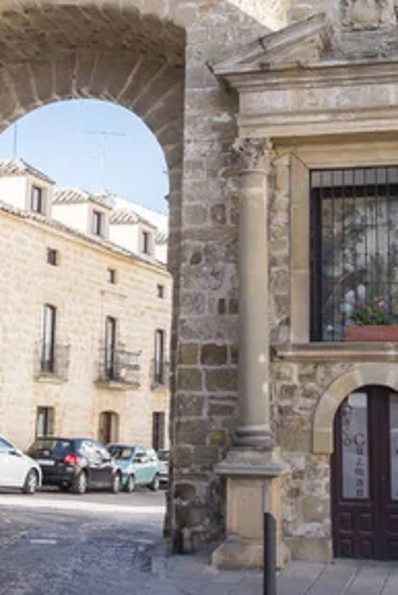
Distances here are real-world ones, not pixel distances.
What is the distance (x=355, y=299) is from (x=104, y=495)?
45.4 ft

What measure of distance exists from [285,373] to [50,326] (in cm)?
1711

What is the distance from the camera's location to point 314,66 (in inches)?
371

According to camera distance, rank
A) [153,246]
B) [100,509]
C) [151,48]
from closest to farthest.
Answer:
[151,48] → [100,509] → [153,246]

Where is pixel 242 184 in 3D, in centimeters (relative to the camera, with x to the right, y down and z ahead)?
(37, -98, 952)

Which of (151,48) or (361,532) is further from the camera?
(151,48)

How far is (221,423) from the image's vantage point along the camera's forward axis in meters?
9.72

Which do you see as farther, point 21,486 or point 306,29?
point 21,486

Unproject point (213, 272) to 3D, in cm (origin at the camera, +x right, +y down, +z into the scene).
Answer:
(13, -22, 992)

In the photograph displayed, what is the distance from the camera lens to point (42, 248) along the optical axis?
25.6 meters

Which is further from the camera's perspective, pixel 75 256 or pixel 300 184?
pixel 75 256

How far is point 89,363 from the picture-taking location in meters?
28.0

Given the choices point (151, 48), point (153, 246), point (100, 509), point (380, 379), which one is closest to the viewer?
point (380, 379)

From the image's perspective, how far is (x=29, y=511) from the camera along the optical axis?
15092 millimetres

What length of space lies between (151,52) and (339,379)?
4384mm

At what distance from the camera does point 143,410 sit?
101ft

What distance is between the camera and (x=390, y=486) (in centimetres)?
937

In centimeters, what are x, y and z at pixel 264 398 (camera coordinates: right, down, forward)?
(54, 82, 922)

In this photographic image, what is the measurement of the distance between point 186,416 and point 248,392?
0.81 m

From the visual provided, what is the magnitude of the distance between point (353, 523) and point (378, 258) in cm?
226

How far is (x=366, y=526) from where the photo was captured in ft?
30.8

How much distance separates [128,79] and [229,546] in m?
5.51

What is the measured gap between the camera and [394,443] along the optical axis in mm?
9388
